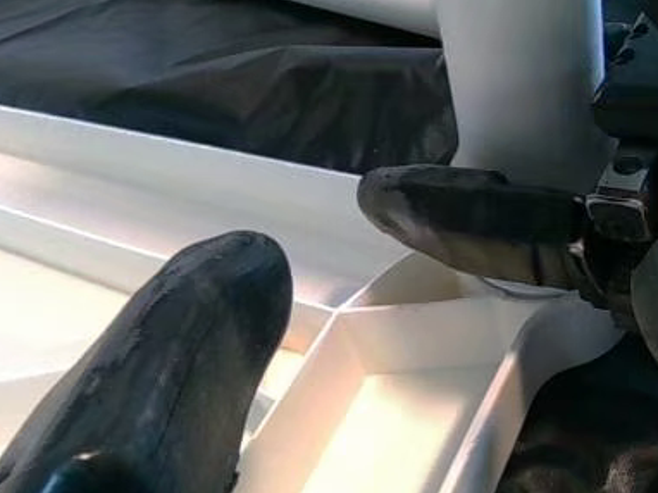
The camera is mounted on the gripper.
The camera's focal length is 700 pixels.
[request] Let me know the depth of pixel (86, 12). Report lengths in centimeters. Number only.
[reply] 43.9
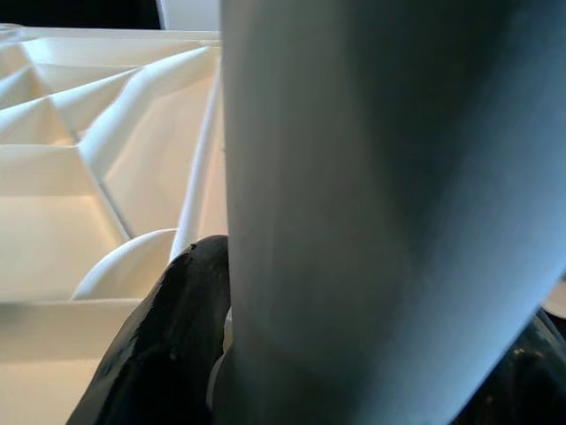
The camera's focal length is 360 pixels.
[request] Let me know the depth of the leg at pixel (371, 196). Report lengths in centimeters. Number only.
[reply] 5.1
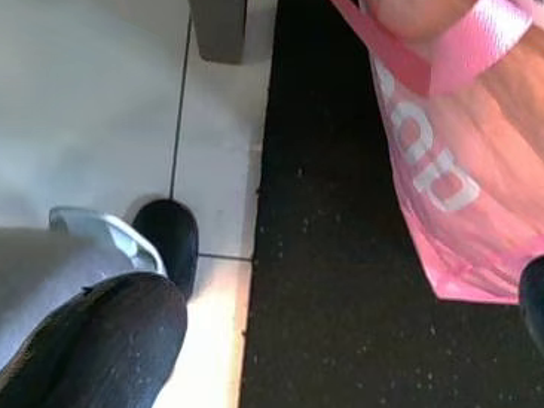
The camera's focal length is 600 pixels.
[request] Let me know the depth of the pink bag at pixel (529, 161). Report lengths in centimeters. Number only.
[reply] 27.1
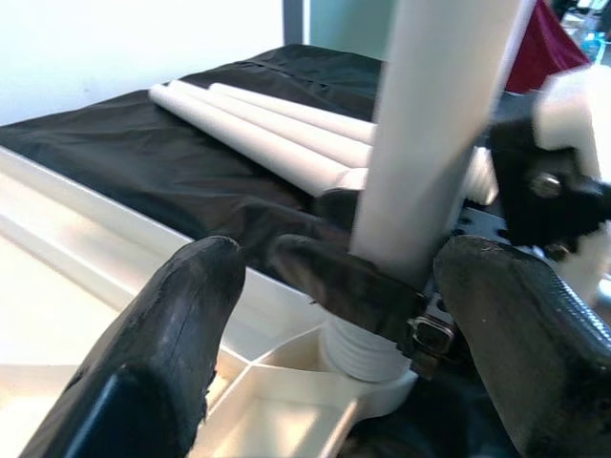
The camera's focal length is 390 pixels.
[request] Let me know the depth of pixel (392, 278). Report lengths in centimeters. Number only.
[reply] 14.3
